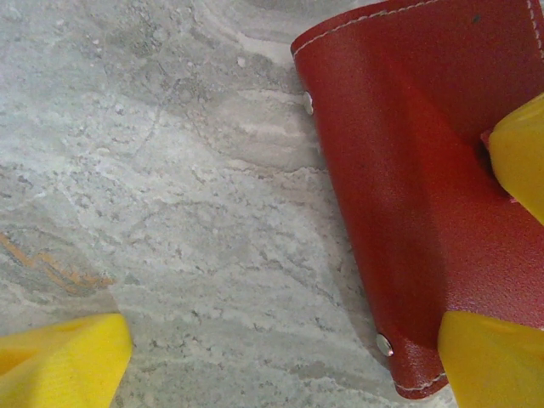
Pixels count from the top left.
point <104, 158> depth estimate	93 millimetres
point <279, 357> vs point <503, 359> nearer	Point <503, 359>
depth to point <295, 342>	99 millimetres
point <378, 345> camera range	97 millimetres
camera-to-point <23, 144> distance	91 millimetres
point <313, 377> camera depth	100 millimetres
